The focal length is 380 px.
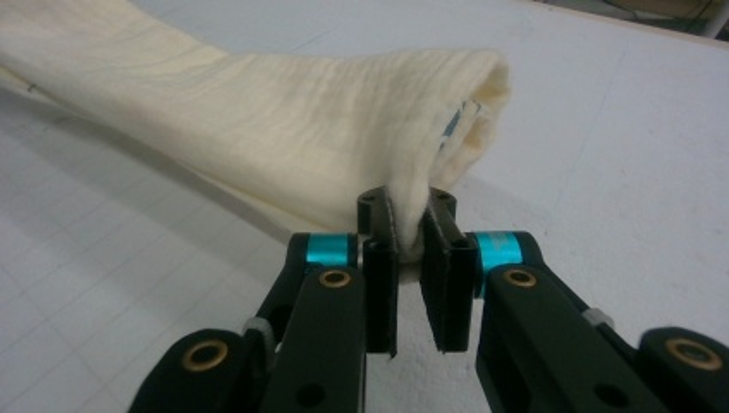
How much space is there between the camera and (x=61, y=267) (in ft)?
0.498

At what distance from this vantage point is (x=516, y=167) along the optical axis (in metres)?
0.192

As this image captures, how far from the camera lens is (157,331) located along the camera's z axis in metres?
0.134

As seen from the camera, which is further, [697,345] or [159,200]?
[159,200]

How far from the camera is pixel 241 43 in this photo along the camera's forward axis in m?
0.291

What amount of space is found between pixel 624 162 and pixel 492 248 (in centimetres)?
16.4

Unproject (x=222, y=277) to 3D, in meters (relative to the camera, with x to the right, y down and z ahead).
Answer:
(-0.056, 0.029, 0.148)

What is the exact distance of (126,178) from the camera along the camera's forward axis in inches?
7.39

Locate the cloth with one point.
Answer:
(284,129)

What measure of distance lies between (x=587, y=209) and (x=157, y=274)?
0.624ft

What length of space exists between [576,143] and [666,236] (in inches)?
2.60

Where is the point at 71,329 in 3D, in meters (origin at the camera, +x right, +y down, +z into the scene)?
(-0.106, 0.045, 0.134)

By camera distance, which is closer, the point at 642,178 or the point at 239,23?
the point at 642,178

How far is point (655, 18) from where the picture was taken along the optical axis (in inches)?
72.16

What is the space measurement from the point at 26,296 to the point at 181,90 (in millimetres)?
112

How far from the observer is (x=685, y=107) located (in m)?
0.229

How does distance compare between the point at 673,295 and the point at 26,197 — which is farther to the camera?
the point at 26,197

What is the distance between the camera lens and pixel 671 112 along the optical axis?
0.740ft
